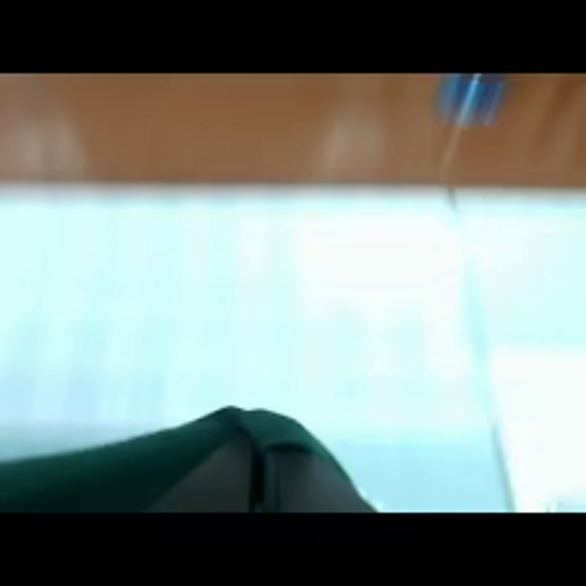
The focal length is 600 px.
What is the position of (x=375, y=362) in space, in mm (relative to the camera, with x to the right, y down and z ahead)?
(141, 42, 701)

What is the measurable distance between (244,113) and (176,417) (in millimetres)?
386

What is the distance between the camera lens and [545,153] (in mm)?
762

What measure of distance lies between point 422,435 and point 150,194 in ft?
1.536

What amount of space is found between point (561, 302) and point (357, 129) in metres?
0.331

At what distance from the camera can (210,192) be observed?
32.16 inches

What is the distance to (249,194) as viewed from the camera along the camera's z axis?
81.5cm

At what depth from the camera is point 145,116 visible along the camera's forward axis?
77.1cm

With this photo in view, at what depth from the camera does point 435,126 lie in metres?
0.740

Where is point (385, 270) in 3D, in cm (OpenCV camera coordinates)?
(16.6, -7.1, 75.8)

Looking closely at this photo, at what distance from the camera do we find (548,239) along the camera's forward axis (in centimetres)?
78.0

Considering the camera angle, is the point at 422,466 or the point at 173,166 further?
the point at 173,166

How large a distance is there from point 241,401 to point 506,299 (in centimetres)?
35.1

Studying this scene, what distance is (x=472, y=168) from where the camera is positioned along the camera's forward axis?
0.792 metres

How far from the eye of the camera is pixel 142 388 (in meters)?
0.685

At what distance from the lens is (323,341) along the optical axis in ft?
2.345

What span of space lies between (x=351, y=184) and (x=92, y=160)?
1.186 ft

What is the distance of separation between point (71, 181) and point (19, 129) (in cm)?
9.1

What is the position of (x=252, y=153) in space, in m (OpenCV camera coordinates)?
(-0.003, -0.234, 0.810)
